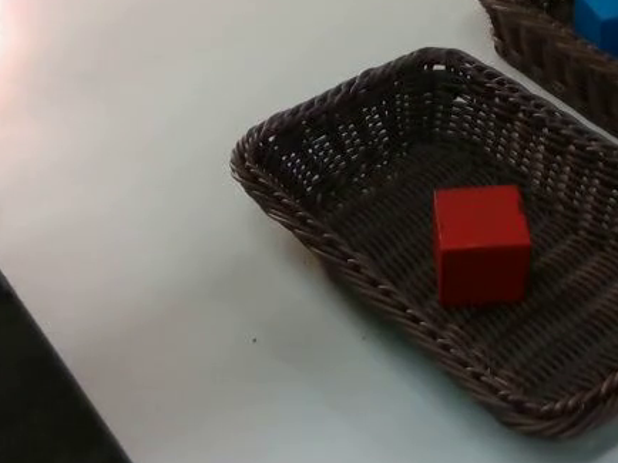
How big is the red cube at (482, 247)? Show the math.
Real size ≈ 6.8 cm
Opposite edges: (479, 186), (485, 303)
Size in pixels = √((485 − 479)² + (303 − 186)²) = 117 px
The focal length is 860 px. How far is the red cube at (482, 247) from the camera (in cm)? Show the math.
Distance = focal length × real size ÷ size in pixels = 860 × 6.8 ÷ 117 = 50.0 cm
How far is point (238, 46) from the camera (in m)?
0.734
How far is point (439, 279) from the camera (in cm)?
50.1
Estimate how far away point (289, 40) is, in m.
0.737
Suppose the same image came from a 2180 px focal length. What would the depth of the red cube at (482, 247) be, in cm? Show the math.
Distance = focal length × real size ÷ size in pixels = 2180 × 6.8 ÷ 117 = 126.7 cm
